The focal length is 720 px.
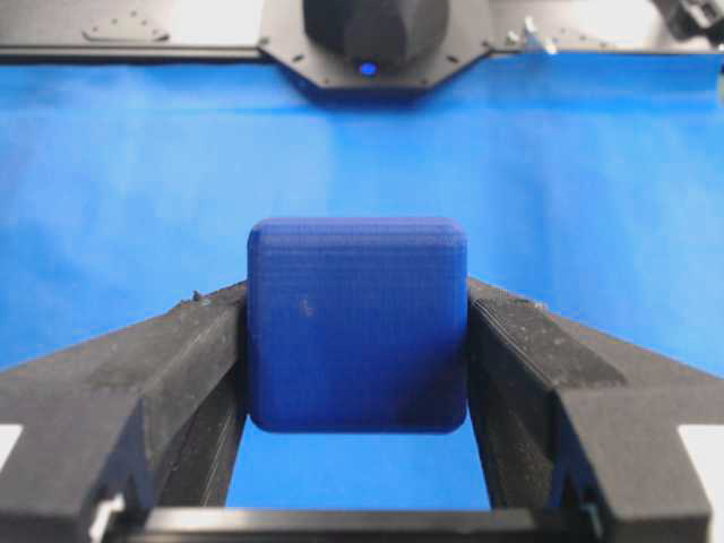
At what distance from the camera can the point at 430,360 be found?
13.7 centimetres

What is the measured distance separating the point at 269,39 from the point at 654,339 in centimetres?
38.6

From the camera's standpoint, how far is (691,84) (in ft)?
1.949

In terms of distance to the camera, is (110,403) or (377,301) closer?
(110,403)

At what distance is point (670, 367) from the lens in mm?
100

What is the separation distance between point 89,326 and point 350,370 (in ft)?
1.165

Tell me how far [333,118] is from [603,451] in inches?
20.01

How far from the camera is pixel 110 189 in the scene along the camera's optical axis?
0.527m

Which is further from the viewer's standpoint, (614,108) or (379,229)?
(614,108)

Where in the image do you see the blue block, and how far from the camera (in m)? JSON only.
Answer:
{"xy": [359, 324], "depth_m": 0.138}

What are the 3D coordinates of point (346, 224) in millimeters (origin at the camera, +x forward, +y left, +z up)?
(138, 1, 8)

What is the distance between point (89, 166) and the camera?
1.778ft

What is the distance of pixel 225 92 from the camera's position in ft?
1.946

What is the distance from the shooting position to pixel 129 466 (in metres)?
0.094

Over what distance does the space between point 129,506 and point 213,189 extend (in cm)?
44.6

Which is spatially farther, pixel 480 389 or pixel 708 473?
pixel 480 389

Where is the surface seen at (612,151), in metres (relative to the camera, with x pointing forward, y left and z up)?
(0.553, -0.202, 0.089)

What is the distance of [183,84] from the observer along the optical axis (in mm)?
599
